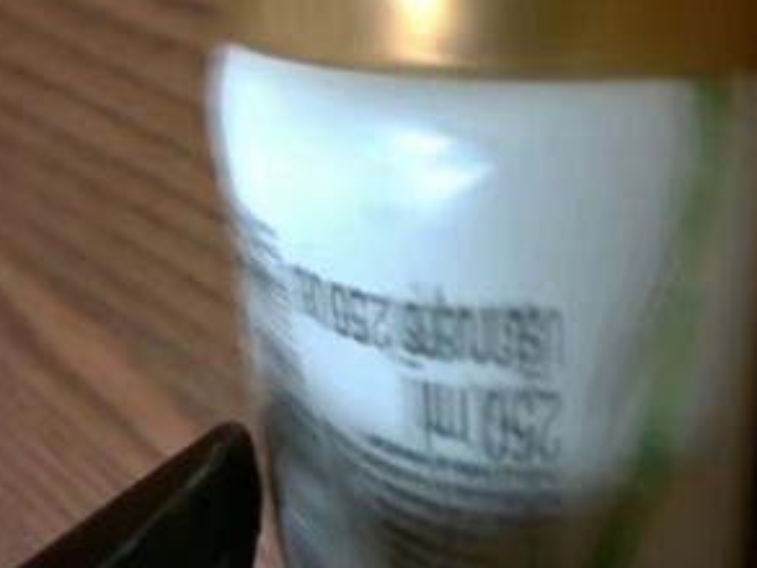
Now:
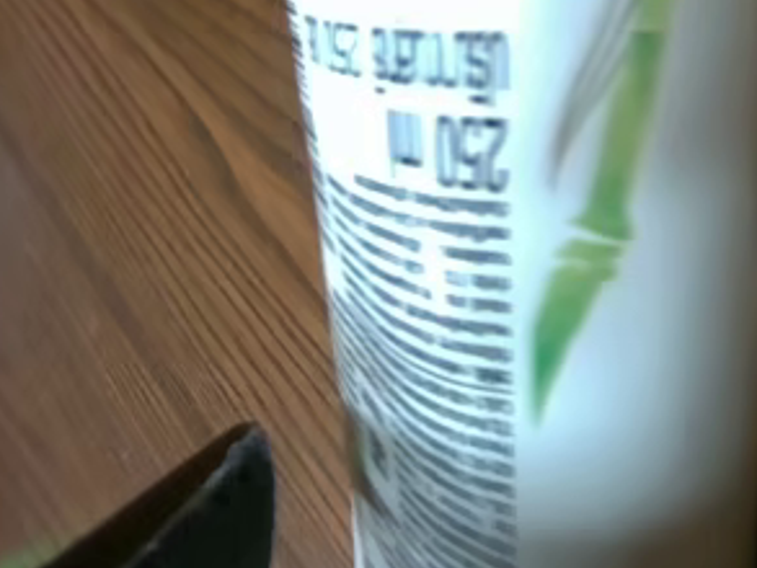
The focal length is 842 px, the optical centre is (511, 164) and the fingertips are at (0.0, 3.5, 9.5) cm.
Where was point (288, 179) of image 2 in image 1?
[98, 323]
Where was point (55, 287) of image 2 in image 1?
out of view
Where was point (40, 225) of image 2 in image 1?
out of view
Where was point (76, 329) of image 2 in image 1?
out of view
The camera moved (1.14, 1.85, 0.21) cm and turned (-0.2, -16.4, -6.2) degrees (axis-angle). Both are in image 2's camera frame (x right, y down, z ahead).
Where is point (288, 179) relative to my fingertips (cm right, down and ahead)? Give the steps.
Same point in image 1: (98, 323)
Lens distortion: small
With the camera's turn undone = (98, 323) rotated by (0.2, 16.4, 6.2) degrees = (354, 277)
Shift in y = 277 − 179 = 98 px
Pixels from centre = 277 − 164 = 113 px
Depth = (focal length × move down − pixels from centre × move ahead) / shift = (842 × 1.85 − 113 × 0.21) / 98 = (1557.7 − 23.73) / 98 = 1533.97 / 98 = 15.7 cm
Right of the camera = (x − centre x) × depth / focal length = (288 − 511) × 15.7 / 842 = -4.2 cm
Down from the camera = (y − centre y) × depth / focal length = (179 − 164) × 15.7 / 842 = 0.3 cm
Offset = (right, down, depth) − fingertips = (-4.2, 0.3, 15.7) − (0.0, 3.5, 9.5) = (-4.2, -3.2, 6.2) cm
Would closing now pinch that exact spot? no
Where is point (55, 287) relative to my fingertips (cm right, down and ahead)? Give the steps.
Same point in image 1: out of view, so can't triangulate
Depth ≈ 24.5 cm
Right of the camera = (x − centre x) × depth / focal length = (55 − 511) × 24.5 / 842 = -13.3 cm
Down from the camera = (y − centre y) × depth / focal length = (287 − 164) × 24.5 / 842 = 3.6 cm
Offset = (right, down, depth) − fingertips = (-13.3, 3.6, 24.5) − (0.0, 3.5, 9.5) = (-13.3, 0.1, 15.0) cm
Would closing now pinch that exact spot? no
